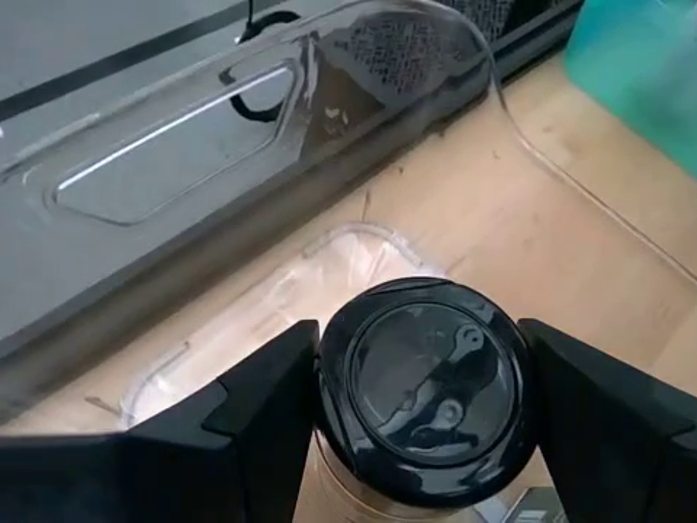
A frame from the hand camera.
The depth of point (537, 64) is 0.290 m.
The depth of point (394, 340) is 0.086 m.
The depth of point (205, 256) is 0.188 m.
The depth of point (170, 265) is 0.179 m.
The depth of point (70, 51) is 1.411 m.
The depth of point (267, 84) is 0.135 m.
